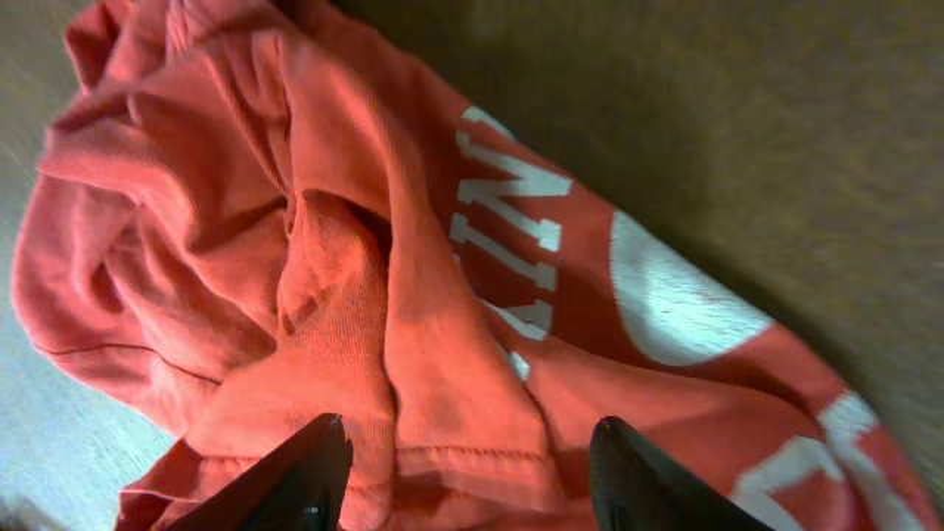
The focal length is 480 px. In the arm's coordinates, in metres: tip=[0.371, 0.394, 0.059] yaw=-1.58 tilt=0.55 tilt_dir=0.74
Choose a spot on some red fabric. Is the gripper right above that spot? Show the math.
Red fabric: at (306, 252)
Going straight down, the gripper lands at: (511, 398)
Error right in the picture ≈ -0.054 m
Error up in the picture ≈ 0.036 m
Picture right, in the arm's axes = (cos(yaw), sin(yaw)) = (cos(-1.58), sin(-1.58)) = (-0.009, -1.000)
Picture up, in the arm's axes = (-sin(yaw), cos(yaw)) = (1.000, -0.009)
Move = error right × picture right + error up × picture up = -0.054 × (-0.009, -1.000) + 0.036 × (1.000, -0.009) = (0.036, 0.054) m
Target = tip + move = (0.371, 0.394) + (0.036, 0.054) = (0.407, 0.448) m
Distance to move = √(0.036² + 0.054²) = 0.065 m
Lined up (within 0.02 m)? 0.065 ≥ 0.02, so no
